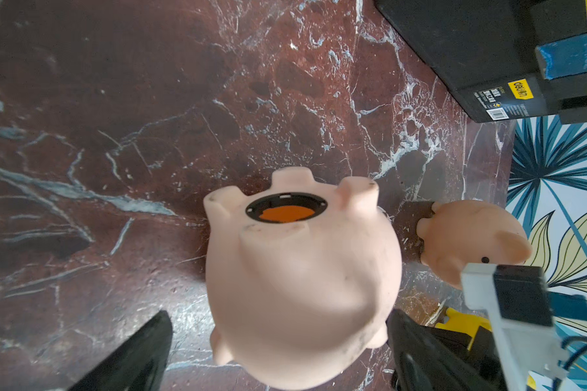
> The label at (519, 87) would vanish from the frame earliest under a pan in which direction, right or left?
Left
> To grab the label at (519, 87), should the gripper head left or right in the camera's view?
Right
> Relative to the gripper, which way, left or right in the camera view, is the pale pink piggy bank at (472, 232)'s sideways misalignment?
Right
